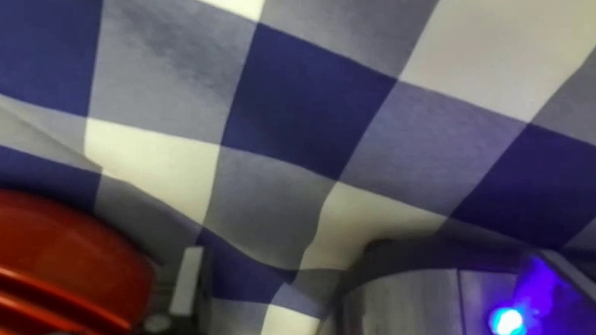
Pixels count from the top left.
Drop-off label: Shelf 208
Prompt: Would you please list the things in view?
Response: Checkered fabric, red object, silvery object, blue light.

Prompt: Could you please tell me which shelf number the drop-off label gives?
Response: The drop-off label gives shelf 208.

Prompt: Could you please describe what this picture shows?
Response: This is a close-up of blue and white checkered fabric, with a shiny red object at the lower left and a silvery object beside a glowing blue light at the lower right.

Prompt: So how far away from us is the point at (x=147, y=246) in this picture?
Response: 22 cm

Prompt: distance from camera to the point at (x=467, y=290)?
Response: 16 cm

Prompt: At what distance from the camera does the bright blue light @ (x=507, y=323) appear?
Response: 16 cm

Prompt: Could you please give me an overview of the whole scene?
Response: A softly creased cloth with a blue, greyish and white check pattern fills most of the view. Along the bottom edge there is a glossy red rounded object on the left and a silvery, metallic-looking object on the right. A bright blue light glows in the lower right corner.

